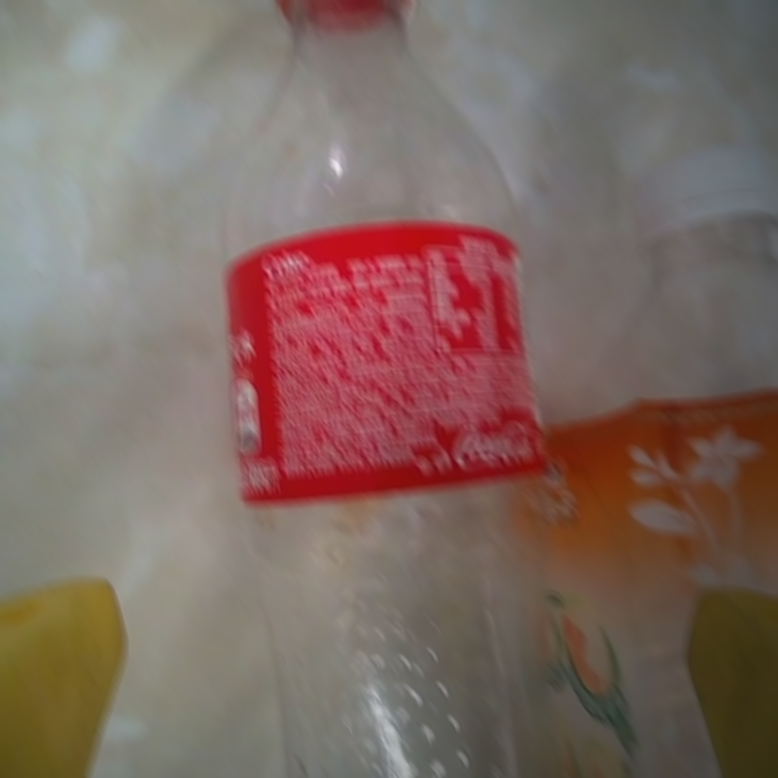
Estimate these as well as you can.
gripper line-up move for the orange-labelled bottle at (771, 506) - right 6cm, then up 1cm
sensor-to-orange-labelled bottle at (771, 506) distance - 11cm
